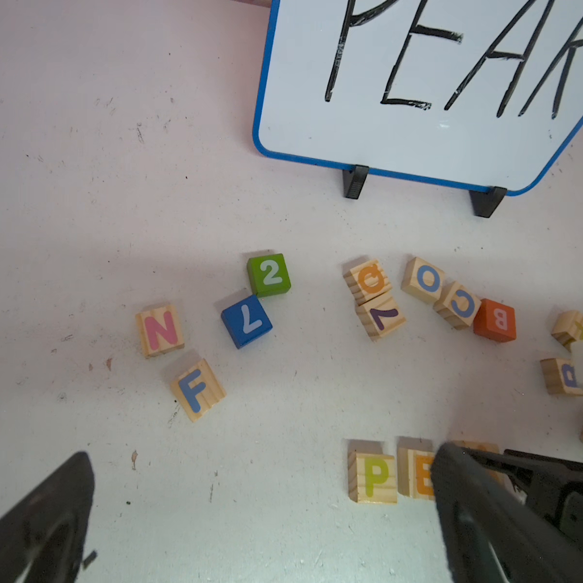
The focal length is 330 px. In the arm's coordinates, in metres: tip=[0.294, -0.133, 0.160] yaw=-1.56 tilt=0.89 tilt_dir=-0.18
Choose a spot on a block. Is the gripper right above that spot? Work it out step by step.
Block: at (246, 320)
Going straight down, the gripper lands at: (204, 450)
Error right in the picture ≈ 0.027 m
Error up in the picture ≈ 0.084 m
Picture right, in the arm's axes = (cos(yaw), sin(yaw)) = (cos(-1.56), sin(-1.56)) = (0.011, -1.000)
Picture up, in the arm's axes = (-sin(yaw), cos(yaw)) = (1.000, 0.011)
Move = error right × picture right + error up × picture up = 0.027 × (0.011, -1.000) + 0.084 × (1.000, 0.011) = (0.084, -0.026) m
Goal = tip + move = (0.294, -0.133) + (0.084, -0.026) = (0.378, -0.159) m
Distance to move = √(0.084² + (-0.026)²) = 0.088 m
Lined up (within 0.02 m)? 0.088 ≥ 0.02, so no
